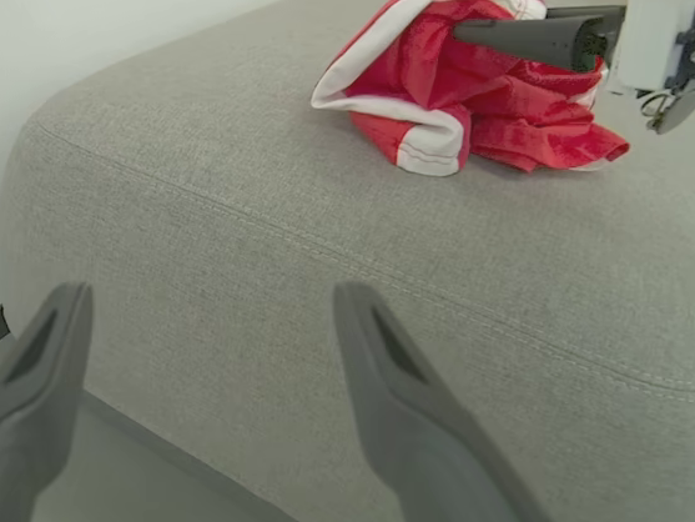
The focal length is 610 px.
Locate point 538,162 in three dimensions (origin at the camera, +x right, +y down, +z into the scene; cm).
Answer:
(12.4, -6.6, 43.2)

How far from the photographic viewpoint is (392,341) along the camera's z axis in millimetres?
93

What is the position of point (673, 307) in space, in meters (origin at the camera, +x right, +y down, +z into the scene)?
(0.178, 0.025, 0.379)

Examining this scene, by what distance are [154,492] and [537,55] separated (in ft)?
1.625

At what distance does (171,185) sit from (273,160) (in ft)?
0.238

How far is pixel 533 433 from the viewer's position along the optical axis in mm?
365

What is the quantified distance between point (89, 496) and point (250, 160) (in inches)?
14.50

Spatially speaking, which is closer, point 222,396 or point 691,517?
point 691,517

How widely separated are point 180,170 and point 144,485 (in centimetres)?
33.8

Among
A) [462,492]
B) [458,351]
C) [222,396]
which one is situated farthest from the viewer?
[222,396]

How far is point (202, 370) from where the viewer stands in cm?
42.7

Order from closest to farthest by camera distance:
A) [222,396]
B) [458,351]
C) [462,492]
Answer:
[462,492], [458,351], [222,396]

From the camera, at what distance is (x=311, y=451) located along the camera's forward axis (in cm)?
42.1

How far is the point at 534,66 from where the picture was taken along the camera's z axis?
1.367 ft

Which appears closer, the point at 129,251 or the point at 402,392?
the point at 402,392

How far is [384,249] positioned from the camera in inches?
15.03

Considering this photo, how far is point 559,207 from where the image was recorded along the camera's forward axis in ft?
1.371

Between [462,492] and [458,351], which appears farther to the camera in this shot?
[458,351]

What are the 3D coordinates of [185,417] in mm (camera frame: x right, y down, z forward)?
(-122, 119, 459)

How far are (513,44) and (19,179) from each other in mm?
367

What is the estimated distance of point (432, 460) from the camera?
76 millimetres

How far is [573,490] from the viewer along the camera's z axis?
36.8 centimetres

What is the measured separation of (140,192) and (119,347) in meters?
0.129
